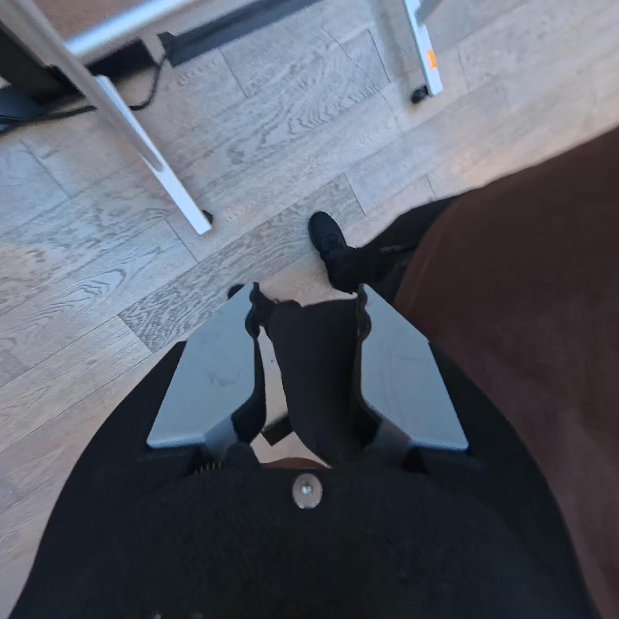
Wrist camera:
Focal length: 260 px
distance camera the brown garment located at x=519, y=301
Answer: approx. 0.141 meters
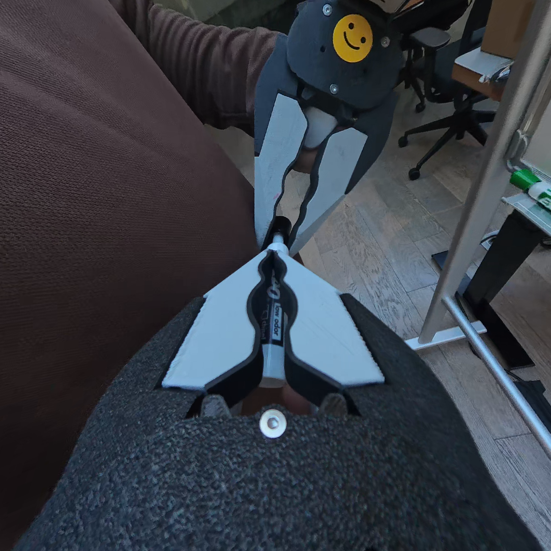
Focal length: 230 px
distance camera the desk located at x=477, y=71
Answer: approx. 0.527 meters
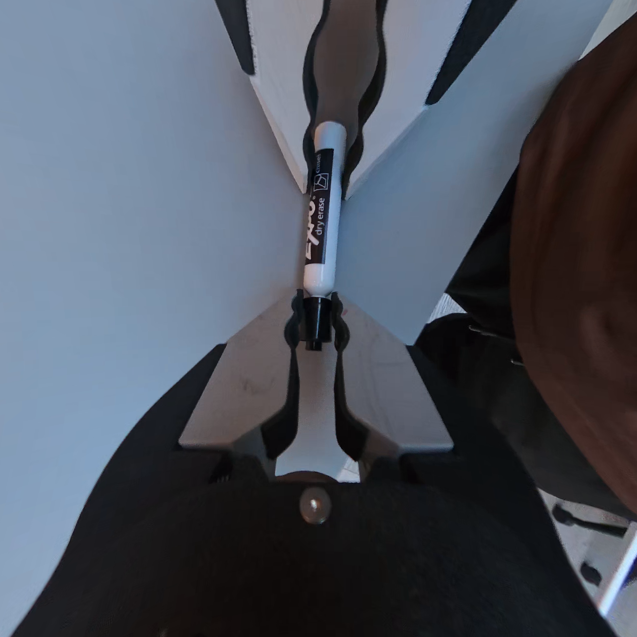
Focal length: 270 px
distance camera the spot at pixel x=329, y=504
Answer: approx. 0.051 meters
